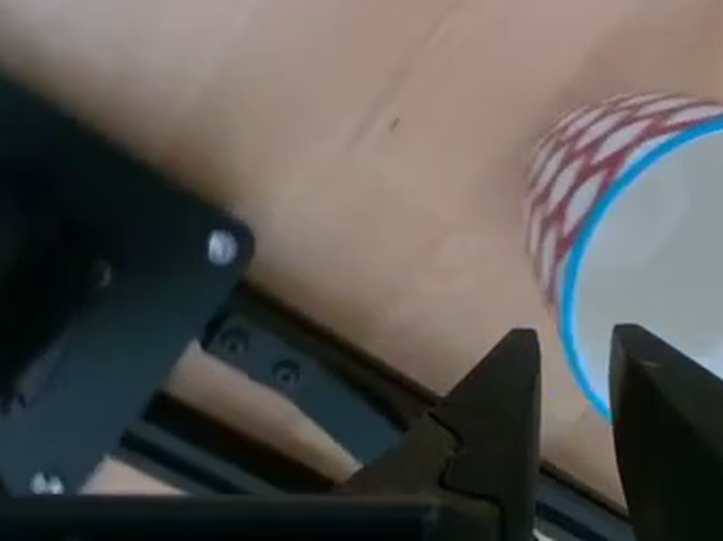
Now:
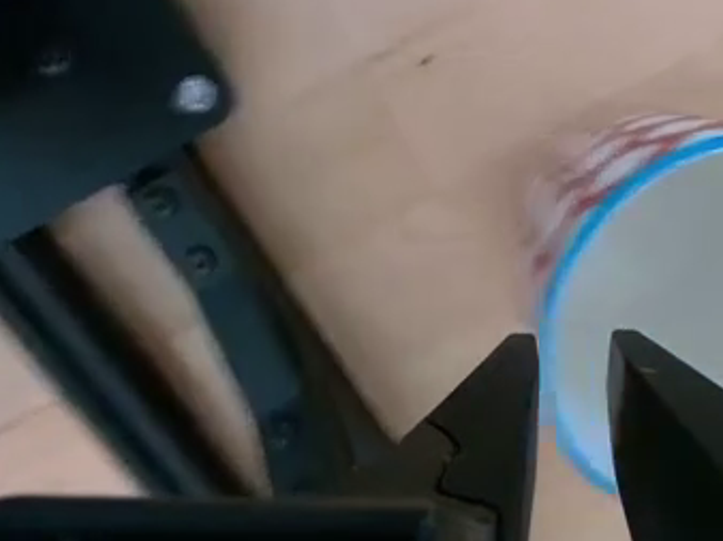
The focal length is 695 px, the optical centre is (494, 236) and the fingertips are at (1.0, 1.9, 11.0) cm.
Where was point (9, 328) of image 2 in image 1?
[165, 483]
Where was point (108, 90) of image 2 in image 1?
[154, 274]
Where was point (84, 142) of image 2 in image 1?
[153, 321]
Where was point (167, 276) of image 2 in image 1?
[269, 392]
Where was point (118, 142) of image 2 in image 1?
[179, 310]
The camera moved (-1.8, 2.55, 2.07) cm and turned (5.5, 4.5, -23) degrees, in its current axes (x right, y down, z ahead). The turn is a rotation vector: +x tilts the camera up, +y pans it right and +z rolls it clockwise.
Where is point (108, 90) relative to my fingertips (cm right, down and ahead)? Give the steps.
Match in image 1: (154, 274)
Lens distortion: small
Without the rotation = (154, 274) rotated by (-5.5, -4.5, 23) degrees = (84, 189)
Shift in y = 189 - 90 = 99 px
Pixels from centre = 189 - 236 = -47 px
Depth = (focal length · move down - pixels from centre · move ahead) / shift = (695 · 2.55 - (-47) · 2.07) / 99 = (1772.25 - (-97.29)) / 99 = 1869.54 / 99 = 18.9 cm
Right of the camera = (x - centre x) · depth / focal length = (108 - 494) · 18.9 / 695 = -10.5 cm
Down from the camera = (y - centre y) · depth / focal length = (90 - 236) · 18.9 / 695 = -4.0 cm
From the fingertips = (right, down, depth) - fingertips = (-10.5, -4.0, 18.9) - (1.0, 1.9, 11.0) = (-11.5, -5.9, 7.9) cm
Would the fingertips close on that exact spot? no
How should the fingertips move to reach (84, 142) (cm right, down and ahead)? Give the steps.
Match in image 1: (153, 321)
Lens distortion: small
Without the rotation = (153, 321) rotated by (-5.5, -4.5, 23) degrees = (61, 234)
Shift in y = 234 - 142 = 92 px
Pixels from centre = 234 - 236 = -2 px
Depth = (focal length · move down - pixels from centre · move ahead) / shift = (695 · 2.55 - (-2) · 2.07) / 92 = (1772.25 - (-4.14)) / 92 = 1776.39 / 92 = 19.3 cm
Right of the camera = (x - centre x) · depth / focal length = (84 - 494) · 19.3 / 695 = -11.4 cm
Down from the camera = (y - centre y) · depth / focal length = (142 - 236) · 19.3 / 695 = -2.6 cm
From the fingertips = (right, down, depth) - fingertips = (-11.4, -2.6, 19.3) - (1.0, 1.9, 11.0) = (-12.4, -4.5, 8.3) cm
Would the fingertips close on that exact spot? no
